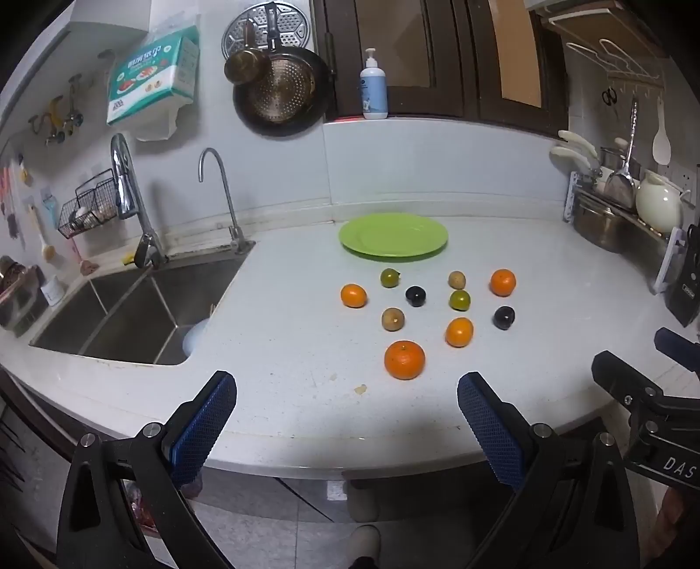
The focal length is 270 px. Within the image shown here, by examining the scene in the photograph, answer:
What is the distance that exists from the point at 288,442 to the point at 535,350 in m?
0.30

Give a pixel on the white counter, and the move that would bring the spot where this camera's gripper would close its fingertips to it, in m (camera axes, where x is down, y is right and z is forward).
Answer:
[285,342], offset (0.021, -0.077, 0.197)

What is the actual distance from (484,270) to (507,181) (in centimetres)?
37.0

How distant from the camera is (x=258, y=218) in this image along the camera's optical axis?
64.7 centimetres

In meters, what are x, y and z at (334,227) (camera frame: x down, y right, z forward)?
(-0.167, -0.030, 0.628)

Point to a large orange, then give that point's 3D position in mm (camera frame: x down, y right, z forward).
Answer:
(405,360), at (62, 57, 253)

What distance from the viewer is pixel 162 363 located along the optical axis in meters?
0.58

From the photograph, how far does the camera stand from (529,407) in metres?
0.21

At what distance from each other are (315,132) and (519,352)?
23.17 inches

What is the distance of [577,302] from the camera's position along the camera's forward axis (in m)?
0.33

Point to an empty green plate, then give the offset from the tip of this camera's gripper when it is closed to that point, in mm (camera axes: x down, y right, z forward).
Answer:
[393,237], offset (-160, 97, 415)

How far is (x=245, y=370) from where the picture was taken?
11.53 inches

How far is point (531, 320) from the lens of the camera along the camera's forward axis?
0.31 m

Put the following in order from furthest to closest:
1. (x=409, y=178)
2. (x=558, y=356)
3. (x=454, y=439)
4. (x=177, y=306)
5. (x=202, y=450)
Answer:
(x=177, y=306) → (x=409, y=178) → (x=558, y=356) → (x=454, y=439) → (x=202, y=450)

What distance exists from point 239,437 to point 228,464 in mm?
32

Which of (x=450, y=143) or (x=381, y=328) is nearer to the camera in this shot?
(x=381, y=328)

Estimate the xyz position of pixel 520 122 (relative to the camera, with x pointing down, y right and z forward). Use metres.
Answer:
(-0.503, 0.500, 0.531)

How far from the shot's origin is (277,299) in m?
0.40

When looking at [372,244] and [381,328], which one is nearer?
[381,328]

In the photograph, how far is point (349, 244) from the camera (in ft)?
1.64

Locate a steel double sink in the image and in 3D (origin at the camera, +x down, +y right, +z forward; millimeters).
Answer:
(131, 307), at (25, -548, 524)
